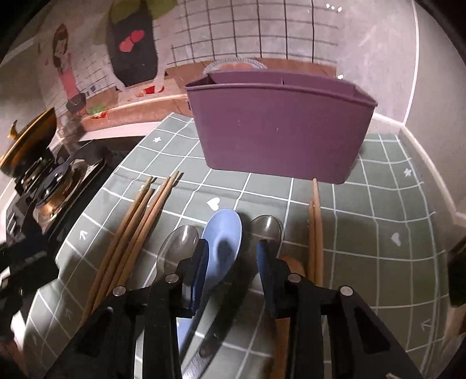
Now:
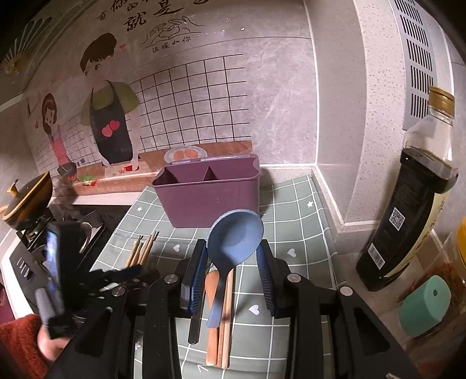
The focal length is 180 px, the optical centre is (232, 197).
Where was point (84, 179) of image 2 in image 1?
[93, 111]
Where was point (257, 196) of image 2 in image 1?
[362, 135]
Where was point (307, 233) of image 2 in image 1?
[409, 213]
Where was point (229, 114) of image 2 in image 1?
[311, 27]
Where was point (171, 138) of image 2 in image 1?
[218, 47]
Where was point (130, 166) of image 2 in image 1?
[152, 87]
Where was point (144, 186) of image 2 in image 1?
[169, 112]
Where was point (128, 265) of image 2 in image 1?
[125, 224]
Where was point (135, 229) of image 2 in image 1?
[147, 167]
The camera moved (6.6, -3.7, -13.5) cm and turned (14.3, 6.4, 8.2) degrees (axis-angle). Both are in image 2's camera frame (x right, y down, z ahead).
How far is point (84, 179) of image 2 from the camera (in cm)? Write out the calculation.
Match in image 1: (93, 111)
Lens distortion: too large to triangulate
Estimated depth ~ 53.6 cm
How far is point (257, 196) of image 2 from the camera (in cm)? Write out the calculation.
Match in image 1: (362, 135)
Lens distortion: too large to triangulate
Estimated depth ~ 29.9 cm
